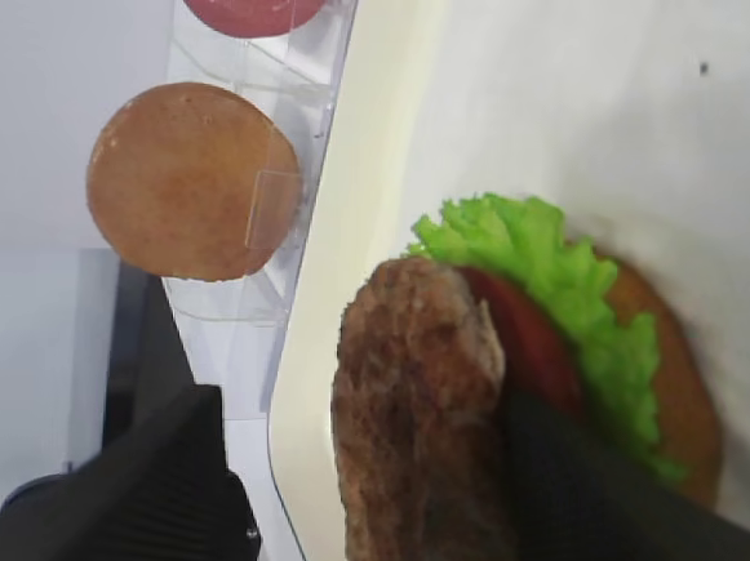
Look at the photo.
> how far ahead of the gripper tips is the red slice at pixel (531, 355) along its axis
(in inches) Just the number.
0.3
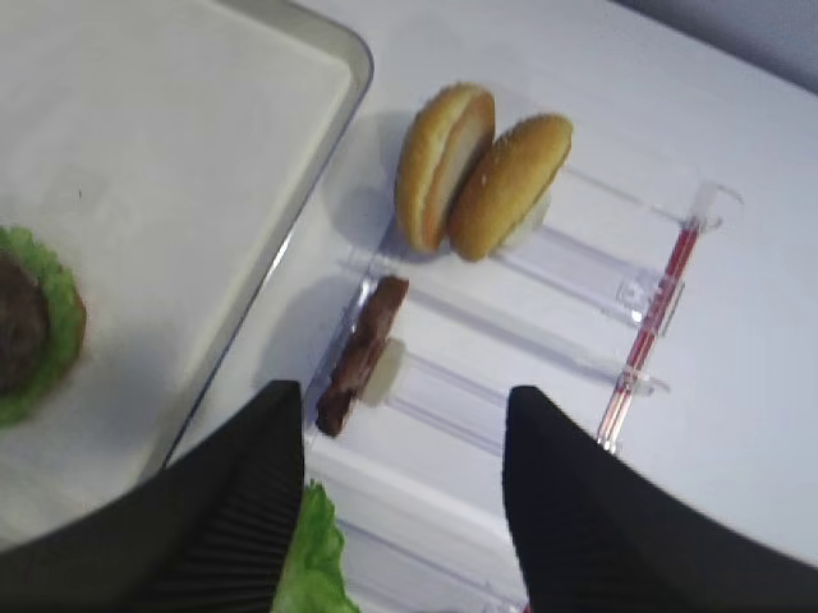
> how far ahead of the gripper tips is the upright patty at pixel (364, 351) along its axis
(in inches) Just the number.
5.8
